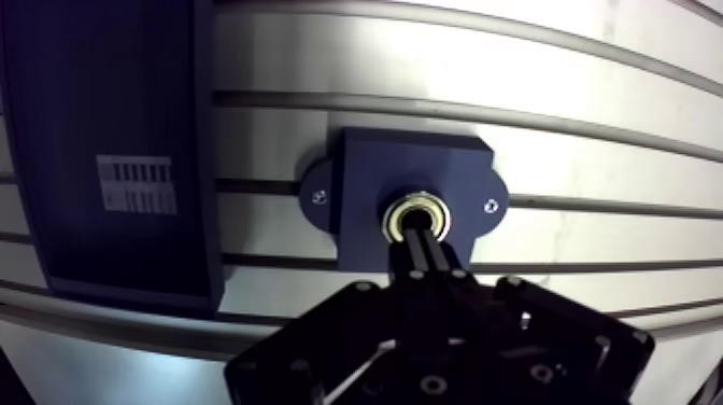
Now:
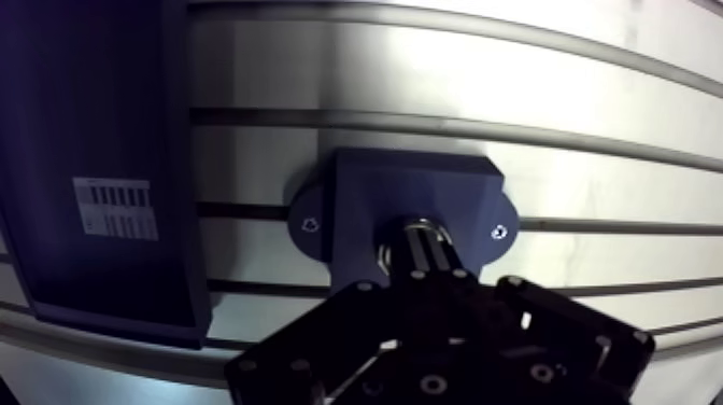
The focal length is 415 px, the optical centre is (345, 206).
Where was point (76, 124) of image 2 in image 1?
[103, 105]
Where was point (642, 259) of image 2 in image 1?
[627, 238]
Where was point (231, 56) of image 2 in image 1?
[251, 45]
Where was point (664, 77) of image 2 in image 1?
[641, 67]
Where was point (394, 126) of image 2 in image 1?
[396, 109]
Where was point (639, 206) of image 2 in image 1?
[622, 187]
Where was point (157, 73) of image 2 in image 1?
[183, 58]
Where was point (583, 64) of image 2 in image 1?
[565, 54]
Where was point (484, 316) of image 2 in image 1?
on the gripper
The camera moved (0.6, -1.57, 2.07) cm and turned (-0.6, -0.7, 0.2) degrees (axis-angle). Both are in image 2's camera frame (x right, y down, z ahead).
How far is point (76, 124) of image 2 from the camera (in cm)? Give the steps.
Match in image 1: (103, 105)
Lens distortion: too large to triangulate
Depth by eye ≈ 17.6 cm
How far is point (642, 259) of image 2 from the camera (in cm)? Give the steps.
Match in image 1: (627, 238)
Lens distortion: too large to triangulate
Depth by eye ≈ 22.7 cm
